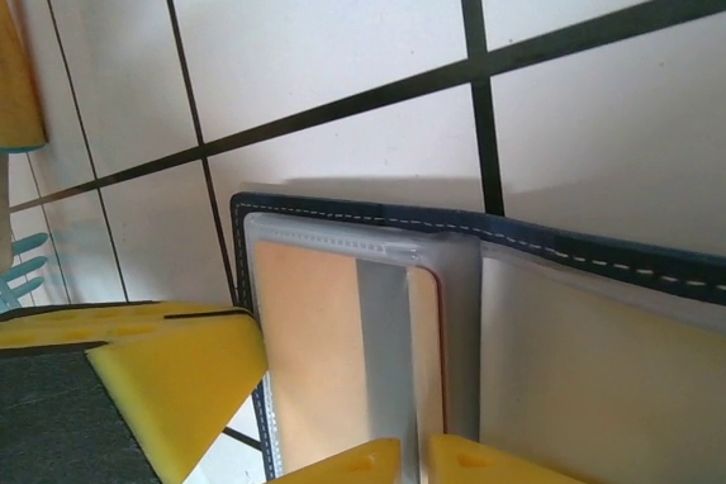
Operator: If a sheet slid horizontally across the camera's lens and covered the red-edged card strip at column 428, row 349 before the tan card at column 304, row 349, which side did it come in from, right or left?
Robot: Right.
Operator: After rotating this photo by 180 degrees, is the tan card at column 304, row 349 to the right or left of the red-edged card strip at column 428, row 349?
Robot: Right.
